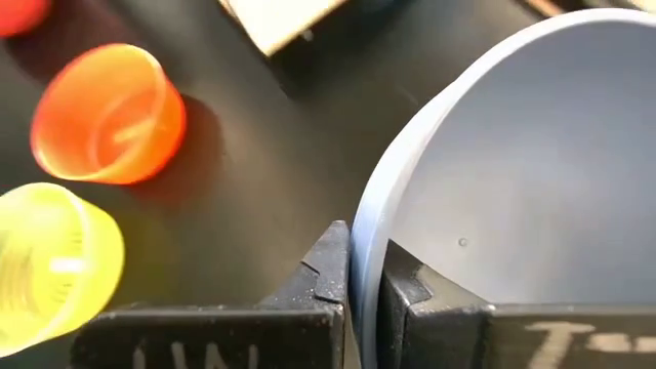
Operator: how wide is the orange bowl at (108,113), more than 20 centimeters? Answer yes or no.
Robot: no
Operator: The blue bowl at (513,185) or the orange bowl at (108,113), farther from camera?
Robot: the orange bowl
